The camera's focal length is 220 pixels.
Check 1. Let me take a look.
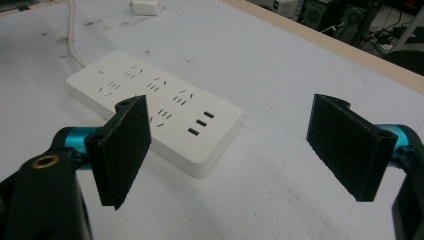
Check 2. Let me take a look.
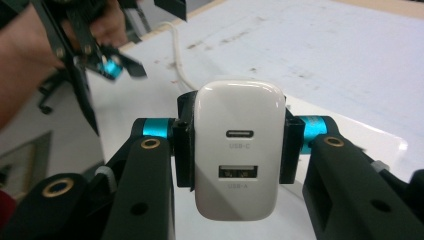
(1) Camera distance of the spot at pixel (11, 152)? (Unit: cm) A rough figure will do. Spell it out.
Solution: one hundred forty-nine centimetres
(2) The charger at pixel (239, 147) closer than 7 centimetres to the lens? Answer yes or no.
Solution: no
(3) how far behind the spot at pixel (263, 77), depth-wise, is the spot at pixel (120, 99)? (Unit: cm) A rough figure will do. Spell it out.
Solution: six centimetres
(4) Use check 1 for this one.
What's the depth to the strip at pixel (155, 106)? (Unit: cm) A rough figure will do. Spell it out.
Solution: twenty-five centimetres
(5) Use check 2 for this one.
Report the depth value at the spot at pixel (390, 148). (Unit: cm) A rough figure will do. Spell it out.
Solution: eighteen centimetres
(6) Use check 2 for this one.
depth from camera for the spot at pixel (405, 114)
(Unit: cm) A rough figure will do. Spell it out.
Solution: twenty-three centimetres
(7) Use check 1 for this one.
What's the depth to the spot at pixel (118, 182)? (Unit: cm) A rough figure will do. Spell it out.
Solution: eight centimetres
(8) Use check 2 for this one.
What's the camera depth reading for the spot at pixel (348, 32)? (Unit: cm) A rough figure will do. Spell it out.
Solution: thirty-five centimetres
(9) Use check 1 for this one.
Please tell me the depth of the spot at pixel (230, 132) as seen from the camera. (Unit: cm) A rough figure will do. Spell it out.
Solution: twenty-three centimetres
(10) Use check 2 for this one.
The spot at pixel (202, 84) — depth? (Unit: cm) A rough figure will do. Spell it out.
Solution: thirty-six centimetres
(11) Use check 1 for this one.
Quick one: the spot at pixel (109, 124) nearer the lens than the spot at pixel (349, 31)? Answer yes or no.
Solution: yes
